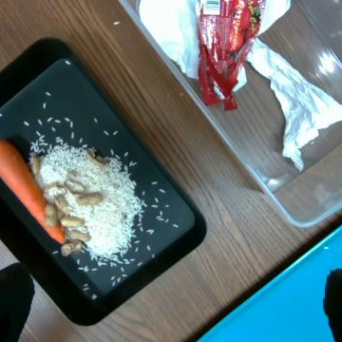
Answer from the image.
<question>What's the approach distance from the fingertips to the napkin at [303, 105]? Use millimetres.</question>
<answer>261 millimeters.</answer>
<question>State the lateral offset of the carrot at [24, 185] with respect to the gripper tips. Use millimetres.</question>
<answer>174 millimeters left.</answer>
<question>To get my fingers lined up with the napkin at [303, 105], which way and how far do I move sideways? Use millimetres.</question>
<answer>133 millimeters right.</answer>
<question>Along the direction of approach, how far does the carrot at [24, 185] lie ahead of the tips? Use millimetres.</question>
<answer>230 millimeters.</answer>
